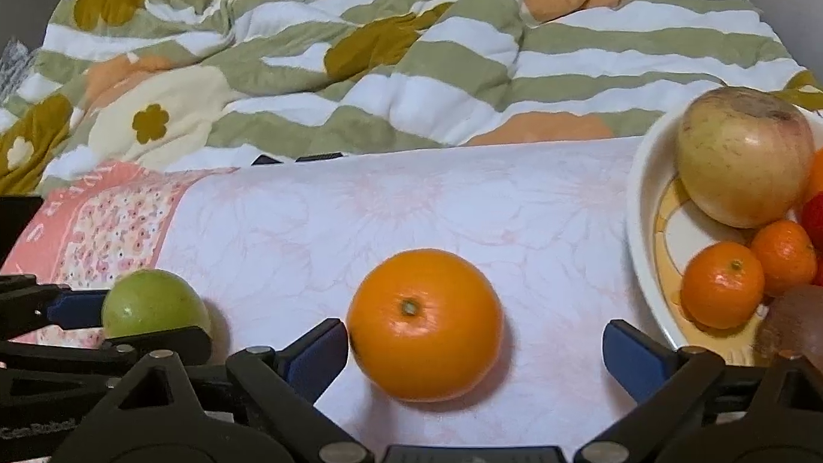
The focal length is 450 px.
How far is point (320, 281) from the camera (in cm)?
20.5
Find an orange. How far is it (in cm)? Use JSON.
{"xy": [427, 324], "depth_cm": 14.5}
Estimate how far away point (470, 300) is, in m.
0.151
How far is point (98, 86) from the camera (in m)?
0.606
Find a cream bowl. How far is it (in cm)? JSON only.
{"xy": [645, 233], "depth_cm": 18.4}
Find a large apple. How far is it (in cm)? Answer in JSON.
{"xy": [742, 156], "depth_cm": 16.3}
